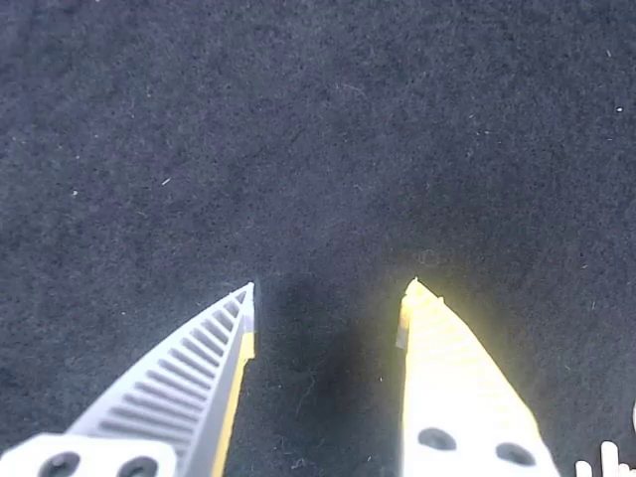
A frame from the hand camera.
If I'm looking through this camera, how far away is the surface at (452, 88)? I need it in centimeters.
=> Approximately 15.1 cm.
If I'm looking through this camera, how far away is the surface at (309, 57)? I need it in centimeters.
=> Approximately 14.1 cm.
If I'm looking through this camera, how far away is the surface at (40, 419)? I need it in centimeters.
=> Approximately 14.1 cm.
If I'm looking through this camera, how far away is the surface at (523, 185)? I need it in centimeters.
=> Approximately 16.1 cm.
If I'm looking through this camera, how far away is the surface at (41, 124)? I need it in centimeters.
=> Approximately 13.0 cm.
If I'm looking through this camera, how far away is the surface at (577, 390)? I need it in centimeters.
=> Approximately 17.8 cm.
